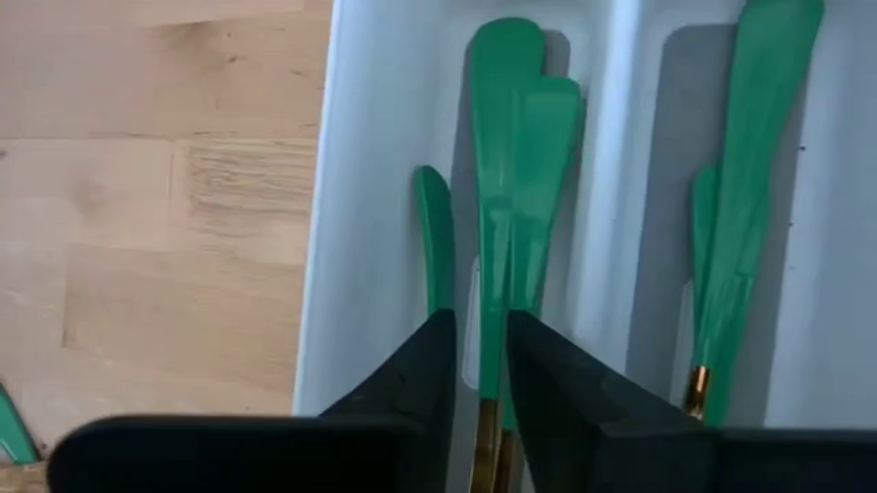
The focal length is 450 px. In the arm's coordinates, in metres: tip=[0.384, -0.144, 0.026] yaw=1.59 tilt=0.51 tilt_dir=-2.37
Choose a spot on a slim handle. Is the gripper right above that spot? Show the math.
Slim handle: at (435, 234)
Where the gripper would land: (492, 319)
Offset right in the image ≈ -0.017 m
Offset up in the image ≈ 0.022 m
Image right, in the arm's axes = (cos(yaw), sin(yaw)) = (cos(1.59), sin(1.59)) = (-0.019, 1.000)
Image up, in the arm's axes = (-sin(yaw), cos(yaw)) = (-1.000, -0.019)
Move = offset right · image right + offset up · image up = -0.017 · (-0.019, 1.000) + 0.022 · (-1.000, -0.019) = (-0.022, -0.017) m
New position = tip + move = (0.384, -0.144) + (-0.022, -0.017) = (0.362, -0.161) m
Length of the move = √((-0.022)² + (-0.017)²) = 0.028 m
Lined up (within 0.02 m)? 0.028 ≥ 0.02, so no
